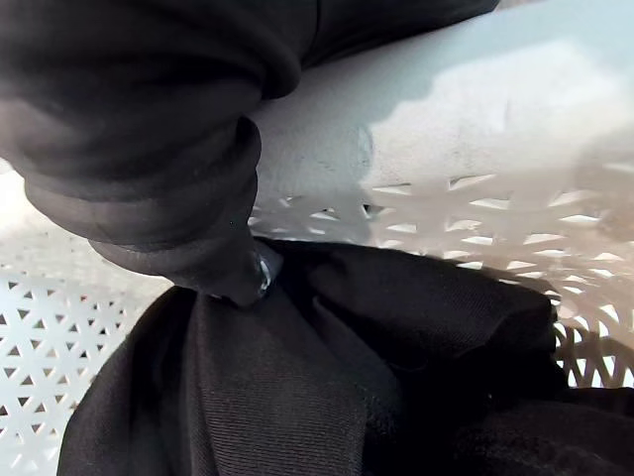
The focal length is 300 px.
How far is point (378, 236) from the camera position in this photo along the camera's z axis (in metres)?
0.100

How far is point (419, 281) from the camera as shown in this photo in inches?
3.87

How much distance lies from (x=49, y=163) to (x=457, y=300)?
10.2cm

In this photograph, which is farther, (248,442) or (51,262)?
(51,262)

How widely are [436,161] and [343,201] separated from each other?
2.5 cm

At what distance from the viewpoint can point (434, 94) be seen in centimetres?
6.3

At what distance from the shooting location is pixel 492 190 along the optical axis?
7.1 centimetres

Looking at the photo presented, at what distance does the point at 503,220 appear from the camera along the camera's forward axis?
0.080 meters

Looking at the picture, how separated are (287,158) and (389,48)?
32 mm

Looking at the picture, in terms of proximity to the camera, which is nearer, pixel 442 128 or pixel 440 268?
pixel 442 128

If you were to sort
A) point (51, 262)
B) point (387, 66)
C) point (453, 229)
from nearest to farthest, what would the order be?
point (387, 66) → point (453, 229) → point (51, 262)

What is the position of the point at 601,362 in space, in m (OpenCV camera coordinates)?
(0.123, 0.047, 0.123)

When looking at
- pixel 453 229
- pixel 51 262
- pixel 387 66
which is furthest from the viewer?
pixel 51 262

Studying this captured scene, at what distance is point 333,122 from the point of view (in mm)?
68

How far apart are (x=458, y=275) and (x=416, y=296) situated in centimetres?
1.7

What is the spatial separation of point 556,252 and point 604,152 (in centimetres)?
4.0

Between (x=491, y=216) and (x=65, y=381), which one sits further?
(x=65, y=381)

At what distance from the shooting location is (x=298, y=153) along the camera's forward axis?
7.3 cm

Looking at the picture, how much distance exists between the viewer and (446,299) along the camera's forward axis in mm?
95

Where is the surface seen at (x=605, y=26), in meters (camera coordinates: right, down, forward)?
(0.054, -0.041, 0.052)

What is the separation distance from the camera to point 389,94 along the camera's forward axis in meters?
0.064

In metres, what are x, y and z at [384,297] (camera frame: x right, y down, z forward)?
(0.025, 0.015, 0.097)

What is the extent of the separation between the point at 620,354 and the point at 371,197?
5.07 inches
